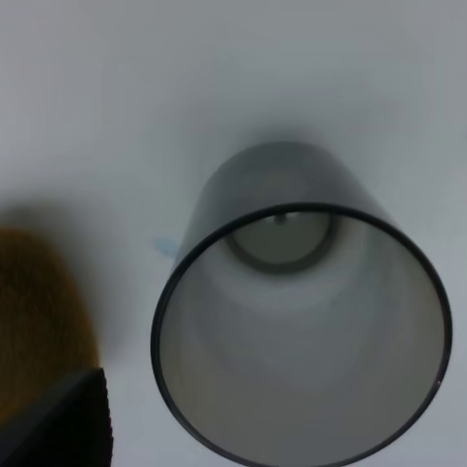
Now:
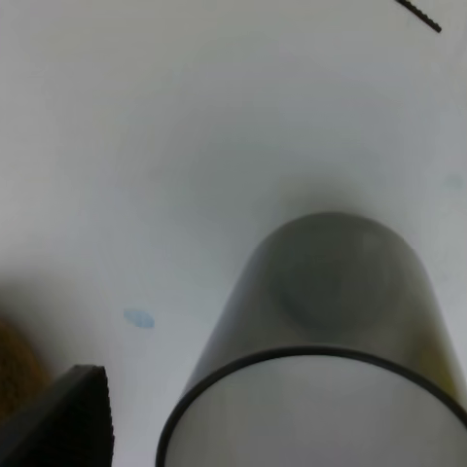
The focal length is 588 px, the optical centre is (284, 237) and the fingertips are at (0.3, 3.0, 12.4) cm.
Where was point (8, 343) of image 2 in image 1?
[47, 255]
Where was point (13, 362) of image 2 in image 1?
[52, 272]
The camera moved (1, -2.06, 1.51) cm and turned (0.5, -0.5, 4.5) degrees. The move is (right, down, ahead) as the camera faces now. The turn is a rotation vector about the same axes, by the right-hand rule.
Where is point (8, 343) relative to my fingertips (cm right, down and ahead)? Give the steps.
In image 1: (47, 255)
Lens distortion: small
Without the rotation = (47, 255) rotated by (-0.5, 0.5, -4.5) degrees = (55, 278)
Disparity in y = 278 - 343 = -65 px
Pixels from centre = 278 - 237 = 41 px
Depth = (focal length × move down - pixels from centre × move ahead) / disparity = (588 × (-2.06) - 41 × 1.51) / (-65) = (-1211.28 - 61.91) / (-65) = -1273.19 / (-65) = 19.6 cm
Right of the camera ≈ -9.0 cm
Down from the camera ≈ 3.5 cm
Offset = (right, down, depth) - fingertips = (-9.0, 3.5, 19.6) - (0.3, 3.0, 12.4) = (-9.3, 0.5, 7.2) cm
If I closed now, would that point be between the fingertips? no
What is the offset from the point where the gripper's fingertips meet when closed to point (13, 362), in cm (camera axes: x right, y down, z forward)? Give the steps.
In image 1: (52, 272)
Lens distortion: small
Without the rotation = (52, 272) rotated by (-0.5, 0.5, -4.5) degrees = (61, 295)
Disparity in y = 295 - 362 = -67 px
Pixels from centre = 295 - 237 = 58 px
Depth = (focal length × move down - pixels from centre × move ahead) / disparity = (588 × (-2.06) - 58 × 1.51) / (-67) = (-1211.28 - 87.58) / (-67) = -1298.86 / (-67) = 19.4 cm
Right of the camera = (x - centre x) × depth / focal length = (13 - 284) × 19.4 / 588 = -8.9 cm
Down from the camera = (y - centre y) × depth / focal length = (362 - 237) × 19.4 / 588 = 4.1 cm
Offset = (right, down, depth) - fingertips = (-8.9, 4.1, 19.4) - (0.3, 3.0, 12.4) = (-9.2, 1.1, 7.0) cm
If I closed now, would that point be between the fingertips? no
